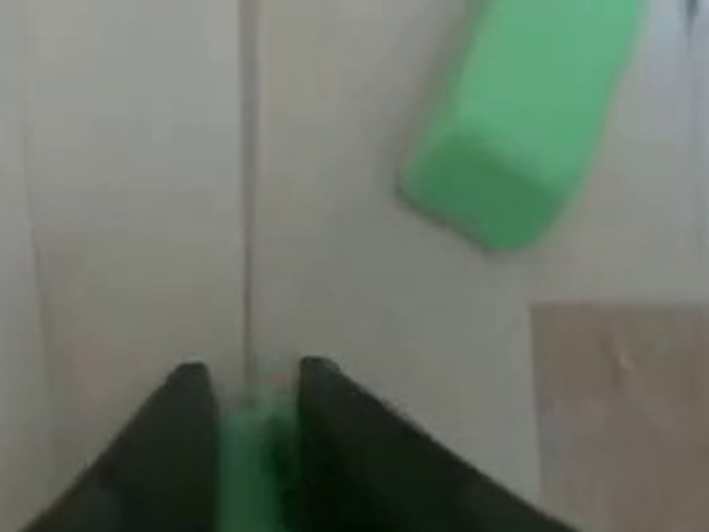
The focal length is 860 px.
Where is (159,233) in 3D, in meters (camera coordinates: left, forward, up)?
(0.025, 0.107, 0.004)

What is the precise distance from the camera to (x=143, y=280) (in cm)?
10.6

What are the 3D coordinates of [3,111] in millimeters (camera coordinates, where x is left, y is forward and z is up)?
(44, 102, 20)

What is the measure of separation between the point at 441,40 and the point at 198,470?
2.87 inches

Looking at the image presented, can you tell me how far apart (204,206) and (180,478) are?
0.04m

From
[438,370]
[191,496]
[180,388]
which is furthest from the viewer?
[438,370]

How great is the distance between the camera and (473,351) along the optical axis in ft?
0.39

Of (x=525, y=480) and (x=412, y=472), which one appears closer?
(x=412, y=472)

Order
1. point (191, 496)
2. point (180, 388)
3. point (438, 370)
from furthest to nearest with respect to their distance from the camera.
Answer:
1. point (438, 370)
2. point (180, 388)
3. point (191, 496)

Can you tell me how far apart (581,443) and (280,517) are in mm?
44

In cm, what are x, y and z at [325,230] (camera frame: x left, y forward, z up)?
(0.4, 11.4, 0.5)

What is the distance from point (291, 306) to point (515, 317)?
30 millimetres

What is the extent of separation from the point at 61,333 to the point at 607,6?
8.1 cm

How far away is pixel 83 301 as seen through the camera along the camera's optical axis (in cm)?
10.3

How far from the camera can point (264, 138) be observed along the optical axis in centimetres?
11.3

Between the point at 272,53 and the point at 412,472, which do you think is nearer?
the point at 412,472

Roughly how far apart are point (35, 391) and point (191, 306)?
22 mm

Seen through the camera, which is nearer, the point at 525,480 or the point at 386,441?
the point at 386,441

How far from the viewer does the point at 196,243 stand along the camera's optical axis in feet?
0.36

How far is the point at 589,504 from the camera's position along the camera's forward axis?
0.393 feet

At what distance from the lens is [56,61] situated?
0.10m

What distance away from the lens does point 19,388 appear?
10.0 cm

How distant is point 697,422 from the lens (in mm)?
127
